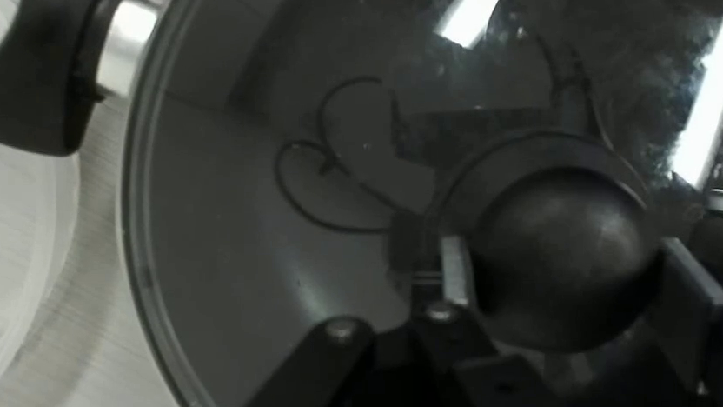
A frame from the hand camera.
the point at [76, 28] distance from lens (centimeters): 20.0
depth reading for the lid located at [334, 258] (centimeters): 21.1
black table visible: No
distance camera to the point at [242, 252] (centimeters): 21.4
